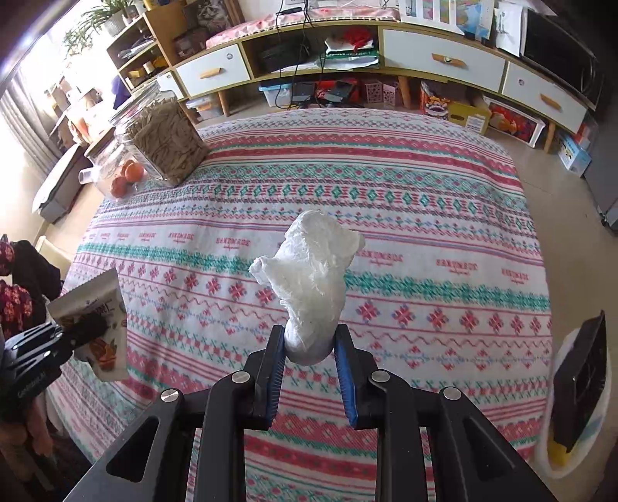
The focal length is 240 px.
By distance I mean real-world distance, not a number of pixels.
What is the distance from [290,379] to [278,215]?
0.15 metres

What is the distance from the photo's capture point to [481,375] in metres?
0.14

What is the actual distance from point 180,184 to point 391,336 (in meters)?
0.33

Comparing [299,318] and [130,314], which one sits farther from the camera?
[130,314]

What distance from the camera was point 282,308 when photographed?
19.2cm

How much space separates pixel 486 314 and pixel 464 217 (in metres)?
0.10

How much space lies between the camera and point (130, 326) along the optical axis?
206mm

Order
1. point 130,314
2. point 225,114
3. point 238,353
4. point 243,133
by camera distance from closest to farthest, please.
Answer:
point 238,353
point 130,314
point 243,133
point 225,114

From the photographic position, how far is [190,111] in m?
0.98

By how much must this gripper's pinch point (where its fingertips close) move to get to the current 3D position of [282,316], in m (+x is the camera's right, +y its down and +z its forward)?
(-0.023, -0.001, 0.059)

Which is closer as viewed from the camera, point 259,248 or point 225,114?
point 259,248

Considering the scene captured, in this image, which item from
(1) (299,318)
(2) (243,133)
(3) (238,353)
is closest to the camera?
(1) (299,318)

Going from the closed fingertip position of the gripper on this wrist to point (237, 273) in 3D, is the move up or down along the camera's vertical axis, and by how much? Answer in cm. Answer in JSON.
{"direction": "up", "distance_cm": 3.5}

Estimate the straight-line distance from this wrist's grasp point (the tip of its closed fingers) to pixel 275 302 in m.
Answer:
0.07

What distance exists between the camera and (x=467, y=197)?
0.20 meters

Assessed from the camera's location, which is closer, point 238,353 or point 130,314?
point 238,353

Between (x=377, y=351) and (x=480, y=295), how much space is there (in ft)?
0.33

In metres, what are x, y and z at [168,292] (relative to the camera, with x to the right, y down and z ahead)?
(-0.147, 0.021, 0.214)

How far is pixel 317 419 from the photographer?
15.1cm

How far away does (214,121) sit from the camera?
1009 mm

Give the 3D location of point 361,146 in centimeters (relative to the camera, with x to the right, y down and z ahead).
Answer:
(6.1, -15.0, 25.4)

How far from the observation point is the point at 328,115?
11.55 inches

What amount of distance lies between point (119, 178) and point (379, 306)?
1.556ft

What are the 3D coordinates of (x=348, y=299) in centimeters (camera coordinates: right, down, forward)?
(3.0, 2.2, 18.6)

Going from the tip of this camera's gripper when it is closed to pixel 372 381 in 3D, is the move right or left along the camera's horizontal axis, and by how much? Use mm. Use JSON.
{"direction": "right", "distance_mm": 21}

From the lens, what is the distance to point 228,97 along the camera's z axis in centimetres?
93.6

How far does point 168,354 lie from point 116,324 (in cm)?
6.1
